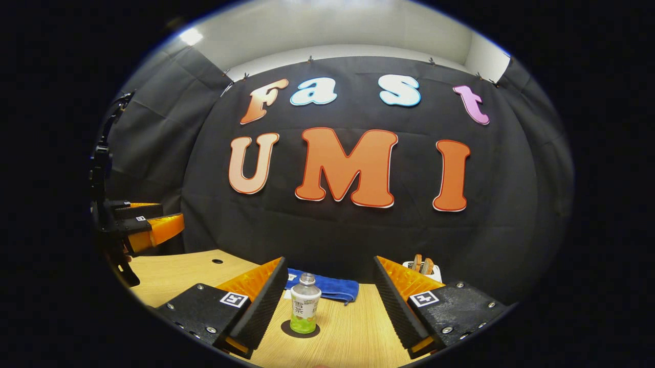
between the surface at 244,235 and the surface at 396,143 which is further from camera
Answer in a sentence.
Of the pair the surface at 244,235 and the surface at 396,143, the one farther out is the surface at 244,235.
Which is nearer to us in this shot, the surface at 382,201 or the surface at 265,247? Answer in a sentence.
Between the surface at 382,201 and the surface at 265,247, the one that comes first in depth is the surface at 382,201.
Given the surface at 365,114 and the surface at 210,239, return the one farther from the camera. Answer in a sentence.
In this photo, of the surface at 365,114 and the surface at 210,239, the more distant one is the surface at 210,239.
How distant is the surface at 365,114 from the surface at 265,247, in mm? Roughly is fine. Answer in a sentence.
The surface at 365,114 lies at a distance from the surface at 265,247 of about 679 mm.
Find the distance between the surface at 318,247 and the camera. (Unit: mm) Roughly is fine. Answer in a sentence.
The estimated depth of the surface at 318,247 from the camera is 520 mm.
